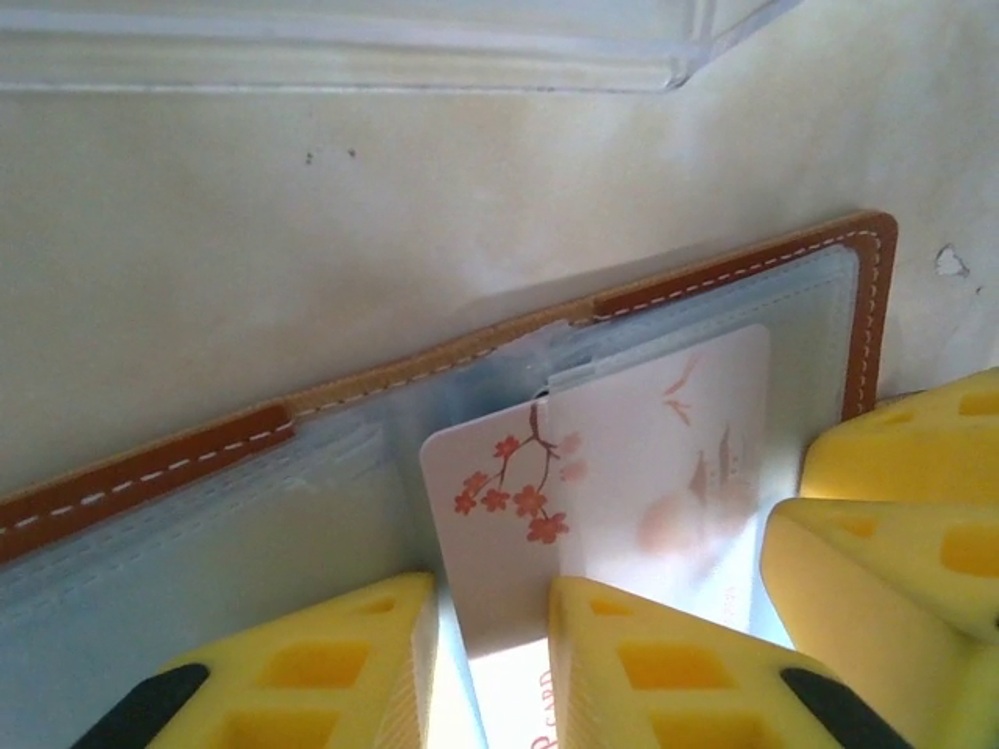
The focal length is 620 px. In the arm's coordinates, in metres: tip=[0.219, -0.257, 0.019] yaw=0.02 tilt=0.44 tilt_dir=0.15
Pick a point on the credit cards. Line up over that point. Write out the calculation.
Credit cards: at (625, 468)
Going straight down, the gripper lands at: (491, 599)
Gap right in the image ≈ 0.023 m
Gap up in the image ≈ 0.017 m
Image right, in the arm's axes = (cos(yaw), sin(yaw)) = (cos(0.02), sin(0.02)) = (1.000, 0.020)
Image up, in the arm's axes = (-sin(yaw), cos(yaw)) = (-0.020, 1.000)
Move = gap right × image right + gap up × image up = 0.023 × (1.000, 0.020) + 0.017 × (-0.020, 1.000) = (0.023, 0.017) m
Target = tip + move = (0.219, -0.257) + (0.023, 0.017) = (0.242, -0.240) m
Length of the move = √(0.023² + 0.017²) = 0.029 m
Lined up before moving (within 0.02 m)? 0.029 ≥ 0.02, so no
